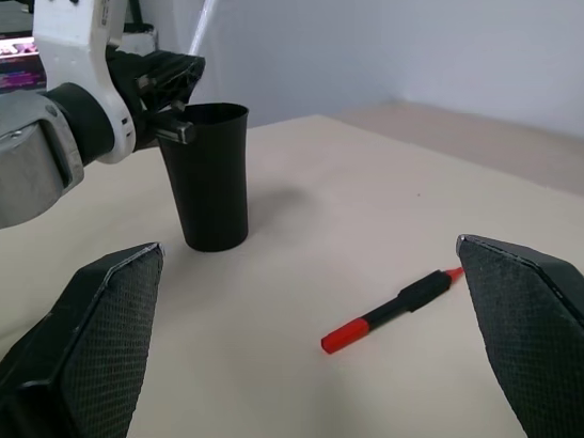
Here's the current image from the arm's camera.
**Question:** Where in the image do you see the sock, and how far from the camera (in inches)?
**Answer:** I can't see the sock here.

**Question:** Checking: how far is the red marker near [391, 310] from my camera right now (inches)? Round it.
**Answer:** The red marker near [391, 310] is at a depth of 11in.

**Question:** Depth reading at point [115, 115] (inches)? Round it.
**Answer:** Point [115, 115] sits 10in from the camera.

